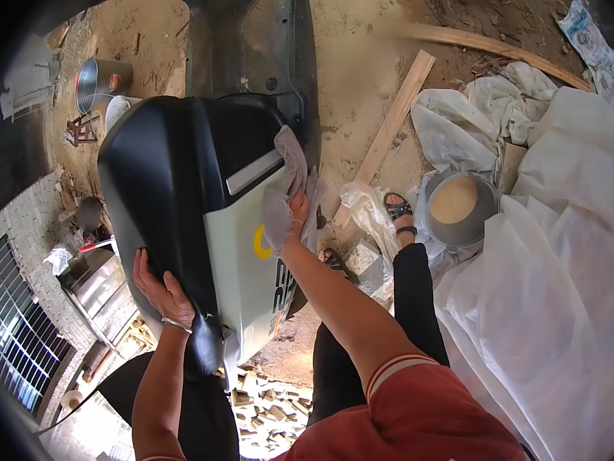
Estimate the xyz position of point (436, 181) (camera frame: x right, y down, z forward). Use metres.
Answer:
(0.503, -0.197, 0.813)

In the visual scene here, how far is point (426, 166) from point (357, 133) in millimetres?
296

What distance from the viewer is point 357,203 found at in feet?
2.865

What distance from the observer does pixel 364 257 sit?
101.8 cm

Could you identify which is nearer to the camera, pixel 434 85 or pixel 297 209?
pixel 297 209

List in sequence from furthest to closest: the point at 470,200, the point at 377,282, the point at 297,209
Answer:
the point at 377,282, the point at 470,200, the point at 297,209

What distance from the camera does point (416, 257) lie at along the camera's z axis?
2.382 ft

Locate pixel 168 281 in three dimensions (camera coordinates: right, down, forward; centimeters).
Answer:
(-23.0, 8.0, 33.2)

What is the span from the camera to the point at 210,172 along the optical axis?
1.212 feet

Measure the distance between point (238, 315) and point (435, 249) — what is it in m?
0.851

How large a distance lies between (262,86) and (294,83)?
8.6 cm

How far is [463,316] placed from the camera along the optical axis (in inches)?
22.47

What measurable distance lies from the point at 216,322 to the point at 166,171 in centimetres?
30.2

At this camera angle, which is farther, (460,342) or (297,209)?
(460,342)

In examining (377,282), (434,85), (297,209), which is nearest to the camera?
(297,209)

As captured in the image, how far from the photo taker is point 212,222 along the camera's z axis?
387 millimetres

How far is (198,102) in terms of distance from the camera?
0.364 metres

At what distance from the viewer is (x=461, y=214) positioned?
80.9cm

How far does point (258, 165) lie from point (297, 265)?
20.6 centimetres

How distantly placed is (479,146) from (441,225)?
0.359m

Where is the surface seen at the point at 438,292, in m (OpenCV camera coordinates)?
(0.563, 0.266, 0.881)

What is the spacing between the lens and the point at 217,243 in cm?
39.5
